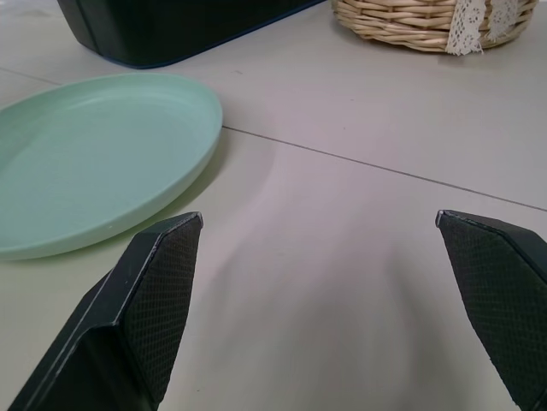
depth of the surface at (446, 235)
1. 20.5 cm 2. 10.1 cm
2. 10.1 cm

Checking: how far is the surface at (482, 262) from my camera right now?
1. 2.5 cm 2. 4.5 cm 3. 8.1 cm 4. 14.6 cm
3. 8.1 cm

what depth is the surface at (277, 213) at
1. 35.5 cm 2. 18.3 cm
2. 18.3 cm

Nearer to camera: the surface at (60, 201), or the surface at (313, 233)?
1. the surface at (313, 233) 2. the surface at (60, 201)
1. the surface at (313, 233)

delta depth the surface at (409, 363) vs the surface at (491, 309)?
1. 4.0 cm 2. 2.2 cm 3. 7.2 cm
1. 4.0 cm

